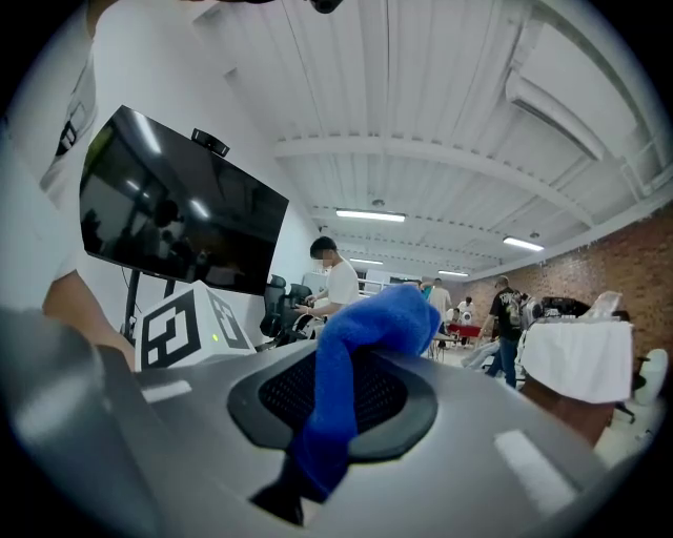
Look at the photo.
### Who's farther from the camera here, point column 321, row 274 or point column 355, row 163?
Point column 321, row 274

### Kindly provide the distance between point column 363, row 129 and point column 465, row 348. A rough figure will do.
5.5 meters

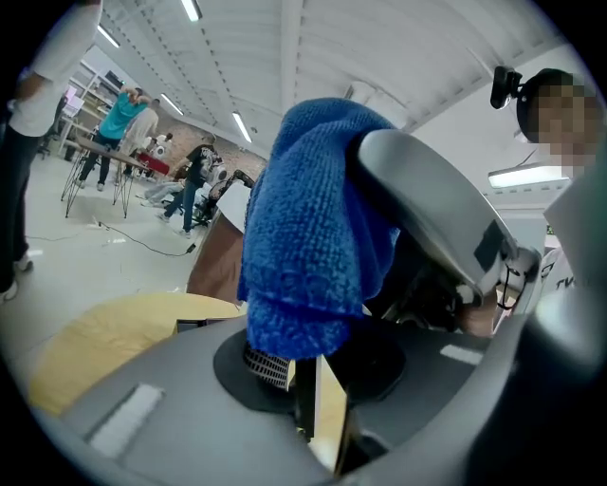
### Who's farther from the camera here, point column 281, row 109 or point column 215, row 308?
Point column 281, row 109

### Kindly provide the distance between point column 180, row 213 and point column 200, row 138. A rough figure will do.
3.1 meters

